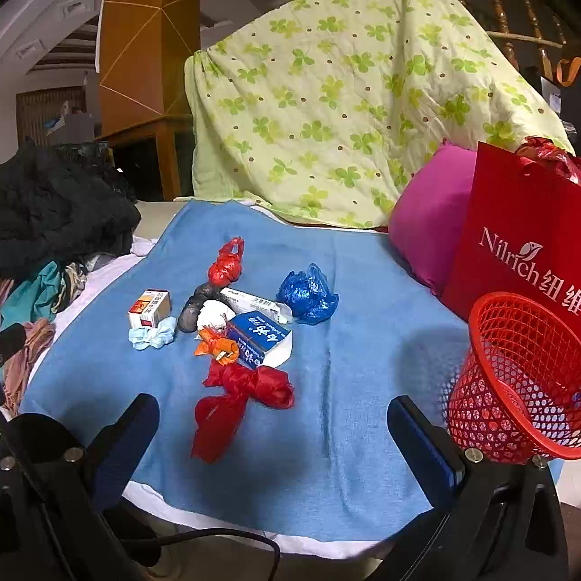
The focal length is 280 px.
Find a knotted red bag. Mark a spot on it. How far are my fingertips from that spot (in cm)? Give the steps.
Where the fingertips would meet: pixel (273, 390), depth: about 12.9 cm
Knotted red bag: pixel (226, 266), depth: about 54.3 cm
Ahead = object depth - fingertip depth = 54.3 - 12.9 = 41.4 cm
Right of the fingertips: about -9.0 cm
Down from the fingertips: about -13.3 cm
Total distance = sqrt(ahead^2 + right^2 + down^2) = sqrt(41.4^2 + (-9.0)^2 + (-13.3)^2) = 44.4 cm
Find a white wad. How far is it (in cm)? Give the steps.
Location: (213, 313)
Edge pixels: (198, 316), (233, 312)
Size in the image = sqrt((233 - 198)^2 + (316 - 312)^2) = 35 px
True size: about 5.7 cm
Depth = focal length * true size / size in the image = 280 * 5.7 / 35 = 45.6 cm
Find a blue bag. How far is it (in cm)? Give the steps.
Location: (307, 293)
Edge pixels: (290, 272), (324, 321)
Size in the image = sqrt((324 - 290)^2 + (321 - 272)^2) = 60 px
True size: about 9.9 cm
Depth = focal length * true size / size in the image = 280 * 9.9 / 60 = 46.2 cm
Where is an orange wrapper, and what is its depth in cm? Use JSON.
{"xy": [217, 347], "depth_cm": 38.5}
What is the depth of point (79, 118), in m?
2.56
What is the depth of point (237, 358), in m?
0.38
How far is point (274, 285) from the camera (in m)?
0.55
